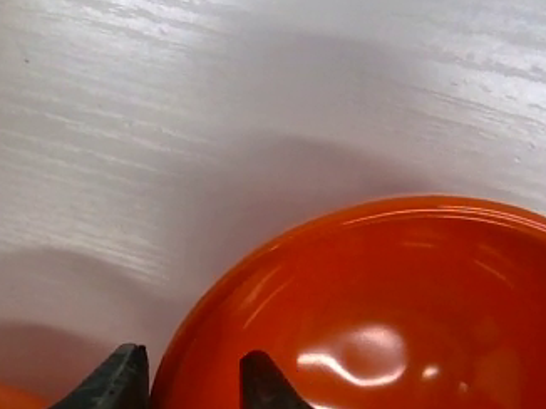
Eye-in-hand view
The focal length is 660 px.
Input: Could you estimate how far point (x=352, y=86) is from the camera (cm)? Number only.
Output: 17.0
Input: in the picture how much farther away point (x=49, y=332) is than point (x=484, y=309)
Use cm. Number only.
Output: 2.6
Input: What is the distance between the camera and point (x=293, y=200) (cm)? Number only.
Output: 17.7
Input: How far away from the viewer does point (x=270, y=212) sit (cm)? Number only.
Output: 17.7
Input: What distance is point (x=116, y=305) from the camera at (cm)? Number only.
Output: 18.3
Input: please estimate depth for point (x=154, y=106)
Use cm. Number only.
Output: 17.1
